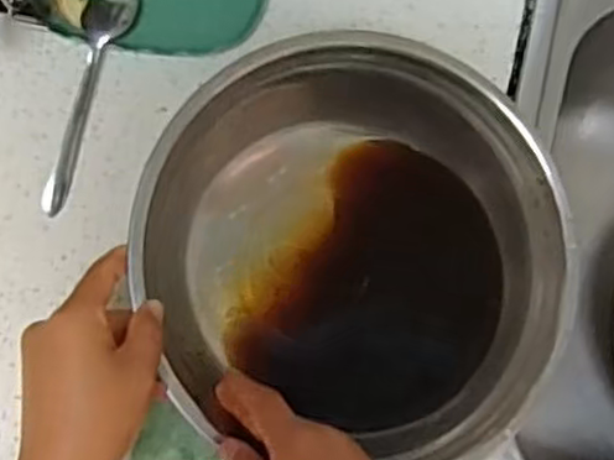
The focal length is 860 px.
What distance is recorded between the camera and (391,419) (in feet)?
1.65

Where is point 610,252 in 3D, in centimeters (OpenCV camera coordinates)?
(25.8, 2.0, 75.3)

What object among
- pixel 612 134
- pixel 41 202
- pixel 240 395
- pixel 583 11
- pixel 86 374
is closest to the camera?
pixel 86 374

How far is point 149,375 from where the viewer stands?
39.8 cm

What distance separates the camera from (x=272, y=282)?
1.772 ft

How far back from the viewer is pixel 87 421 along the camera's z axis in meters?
0.38

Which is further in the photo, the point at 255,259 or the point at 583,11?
the point at 583,11

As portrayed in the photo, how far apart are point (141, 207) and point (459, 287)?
0.21 meters

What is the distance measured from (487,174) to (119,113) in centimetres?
24.4

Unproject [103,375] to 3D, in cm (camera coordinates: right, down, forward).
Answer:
(-9.2, 6.6, 38.5)

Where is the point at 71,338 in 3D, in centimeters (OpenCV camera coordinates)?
(-10.8, 5.0, 39.0)

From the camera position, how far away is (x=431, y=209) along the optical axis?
0.55m

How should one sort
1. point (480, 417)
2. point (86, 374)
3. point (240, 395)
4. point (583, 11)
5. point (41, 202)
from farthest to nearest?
point (583, 11) > point (41, 202) > point (480, 417) > point (240, 395) > point (86, 374)

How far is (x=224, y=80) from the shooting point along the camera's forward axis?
0.47m

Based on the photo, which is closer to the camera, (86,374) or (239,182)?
(86,374)

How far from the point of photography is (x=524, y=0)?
60.5cm

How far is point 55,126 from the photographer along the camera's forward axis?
22.51 inches

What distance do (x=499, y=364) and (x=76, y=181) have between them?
0.960 ft

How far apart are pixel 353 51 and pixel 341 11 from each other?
0.12 meters

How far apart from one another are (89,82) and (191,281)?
0.511 ft

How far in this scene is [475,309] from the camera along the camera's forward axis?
533 mm

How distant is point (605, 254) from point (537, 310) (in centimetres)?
26.9

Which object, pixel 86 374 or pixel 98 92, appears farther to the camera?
pixel 98 92
